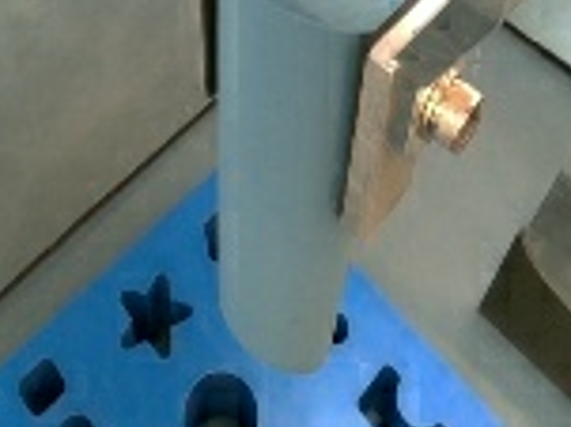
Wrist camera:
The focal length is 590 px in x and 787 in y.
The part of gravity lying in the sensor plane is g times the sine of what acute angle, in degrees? 39
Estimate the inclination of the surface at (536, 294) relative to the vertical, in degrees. 2
